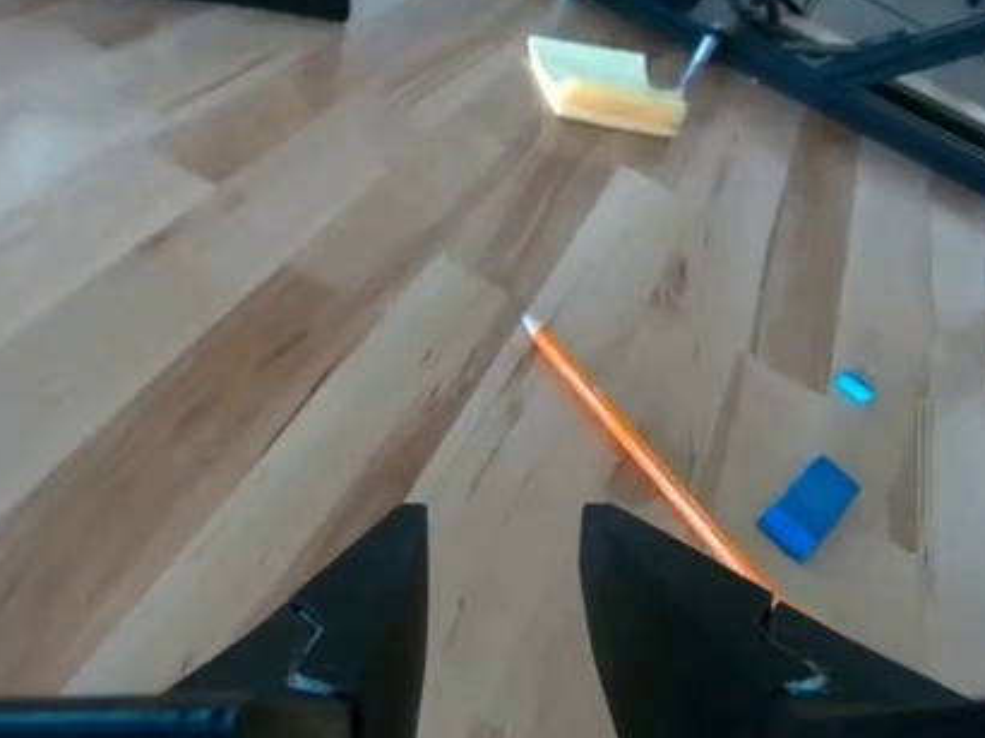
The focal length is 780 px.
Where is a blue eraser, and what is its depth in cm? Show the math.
Pixel: (803, 518)
Opposite edges: (789, 489), (832, 527)
Apparent size = √((832 − 789)² + (527 − 489)²) = 57 px
True size ≈ 2.0 cm
Distance = focal length × true size ÷ apparent size = 780 × 2.0 ÷ 57 = 27.4 cm
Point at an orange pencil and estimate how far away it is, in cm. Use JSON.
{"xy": [669, 484], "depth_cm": 27.9}
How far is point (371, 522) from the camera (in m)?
0.24
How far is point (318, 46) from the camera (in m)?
0.41
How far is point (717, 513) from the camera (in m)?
0.28
